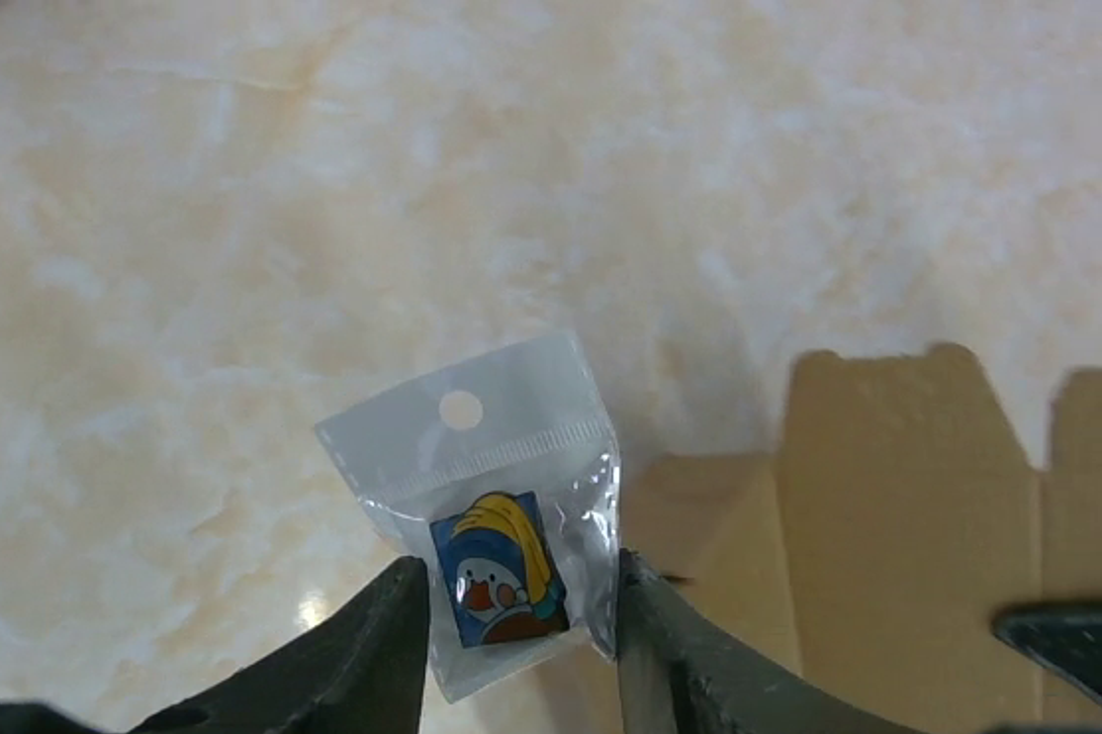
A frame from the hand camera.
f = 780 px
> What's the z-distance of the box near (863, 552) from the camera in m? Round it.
0.28 m.
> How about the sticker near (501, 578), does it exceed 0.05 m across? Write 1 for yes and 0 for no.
0
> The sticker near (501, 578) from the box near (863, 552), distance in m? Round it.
Around 0.19 m.
